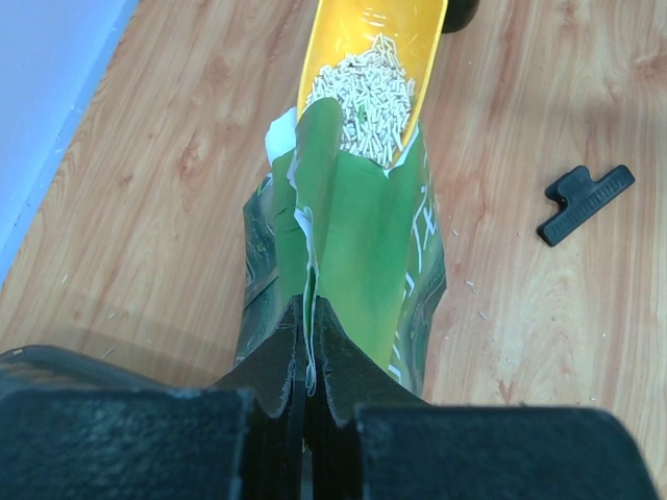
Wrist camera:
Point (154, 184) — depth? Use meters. 0.472 meters
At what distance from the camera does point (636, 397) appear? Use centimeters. 36.6 centimeters
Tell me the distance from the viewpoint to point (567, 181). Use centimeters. 40.9 centimeters
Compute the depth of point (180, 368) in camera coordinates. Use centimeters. 40.8 centimeters
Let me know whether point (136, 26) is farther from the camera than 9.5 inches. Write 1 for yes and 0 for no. 1
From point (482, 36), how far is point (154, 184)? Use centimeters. 38.5 centimeters
